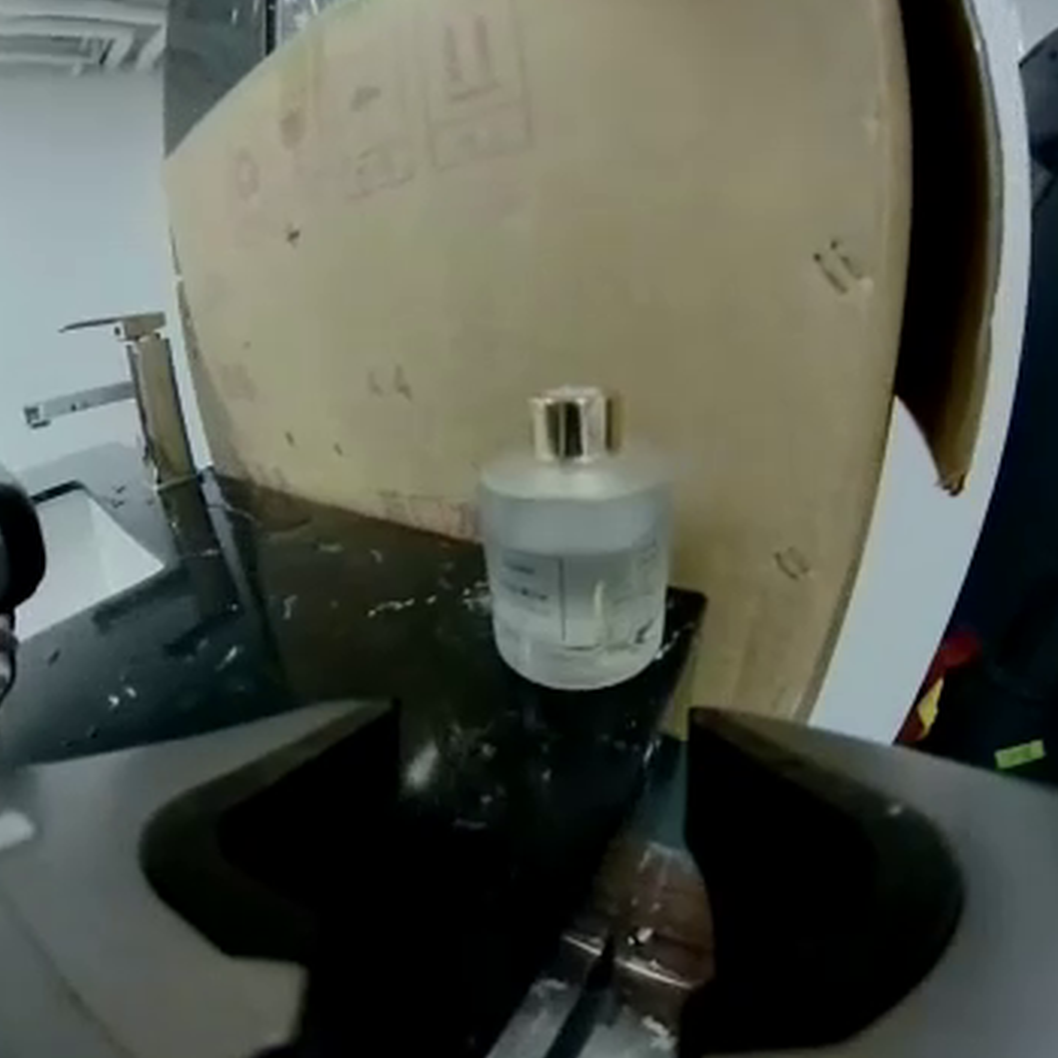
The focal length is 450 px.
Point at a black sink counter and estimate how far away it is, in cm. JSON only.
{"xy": [358, 636], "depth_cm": 18.7}
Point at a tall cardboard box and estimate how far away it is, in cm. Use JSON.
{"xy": [566, 182], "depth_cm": 16.1}
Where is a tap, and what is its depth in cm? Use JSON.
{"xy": [152, 391], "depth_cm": 34.9}
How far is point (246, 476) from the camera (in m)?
0.400
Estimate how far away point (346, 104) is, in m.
0.177
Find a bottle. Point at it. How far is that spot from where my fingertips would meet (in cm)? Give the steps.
Where the fingertips would meet: pixel (516, 701), depth ≈ 10.7 cm
Bottle: pixel (572, 545), depth ≈ 13.2 cm
Ahead = object depth − fingertip depth = 13.2 − 10.7 = 2.5 cm
Right of the fingertips ≈ 1.5 cm
Down from the fingertips ≈ -3.6 cm
Total distance = √(ahead² + right² + down²) = √(2.5² + 1.5² + (-3.6)²) = 4.6 cm
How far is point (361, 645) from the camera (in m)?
0.181
